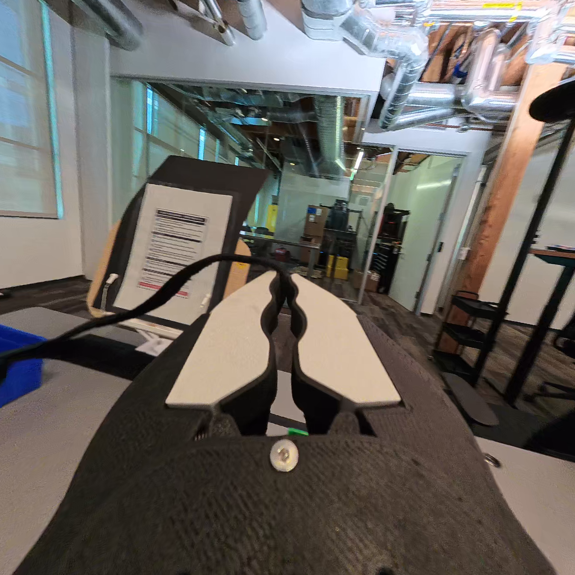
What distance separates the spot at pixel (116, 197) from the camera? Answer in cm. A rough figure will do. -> ~313 cm
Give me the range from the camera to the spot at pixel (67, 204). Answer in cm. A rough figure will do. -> ~284 cm
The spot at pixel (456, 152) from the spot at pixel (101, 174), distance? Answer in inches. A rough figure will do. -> ~181 in
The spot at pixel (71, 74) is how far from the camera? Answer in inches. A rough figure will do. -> ~103 in
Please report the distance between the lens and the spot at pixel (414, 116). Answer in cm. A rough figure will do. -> ~291 cm
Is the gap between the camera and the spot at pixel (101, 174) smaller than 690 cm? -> Yep
